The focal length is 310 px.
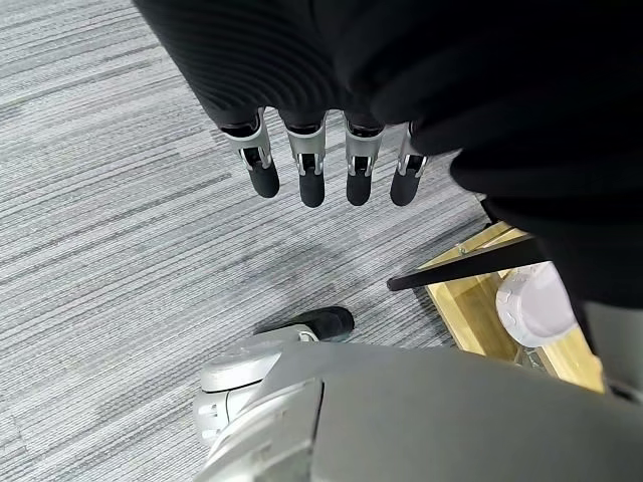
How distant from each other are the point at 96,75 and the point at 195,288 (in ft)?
1.45

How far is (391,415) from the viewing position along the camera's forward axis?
10.1 cm

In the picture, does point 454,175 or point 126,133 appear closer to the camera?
point 454,175

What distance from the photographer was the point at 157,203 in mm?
562

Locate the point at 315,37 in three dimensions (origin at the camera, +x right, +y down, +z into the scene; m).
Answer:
(-0.003, -0.047, 0.067)

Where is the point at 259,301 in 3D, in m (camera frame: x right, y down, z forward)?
(-0.123, 0.076, 0.563)

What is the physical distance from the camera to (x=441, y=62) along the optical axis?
0.05m

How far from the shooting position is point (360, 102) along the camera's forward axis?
3.20 inches

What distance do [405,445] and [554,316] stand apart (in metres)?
0.29

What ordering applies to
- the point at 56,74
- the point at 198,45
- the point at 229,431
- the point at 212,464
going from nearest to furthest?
the point at 198,45 → the point at 212,464 → the point at 229,431 → the point at 56,74

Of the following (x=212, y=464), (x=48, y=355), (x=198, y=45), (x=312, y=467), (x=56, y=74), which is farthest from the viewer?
(x=56, y=74)

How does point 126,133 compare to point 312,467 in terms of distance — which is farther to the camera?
point 126,133

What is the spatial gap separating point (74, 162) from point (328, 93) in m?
0.66

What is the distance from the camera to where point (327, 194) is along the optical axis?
2.044 ft

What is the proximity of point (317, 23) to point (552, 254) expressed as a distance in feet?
0.22

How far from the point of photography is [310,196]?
0.18m

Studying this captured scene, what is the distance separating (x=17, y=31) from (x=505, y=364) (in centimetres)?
92.0

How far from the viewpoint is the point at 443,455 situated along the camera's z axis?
0.265ft

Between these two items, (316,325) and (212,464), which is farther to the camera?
(316,325)

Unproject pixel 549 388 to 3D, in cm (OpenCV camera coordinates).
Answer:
(6.3, 3.7, 9.1)

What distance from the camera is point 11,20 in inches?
22.64

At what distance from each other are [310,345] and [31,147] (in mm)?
637

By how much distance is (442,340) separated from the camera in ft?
1.99
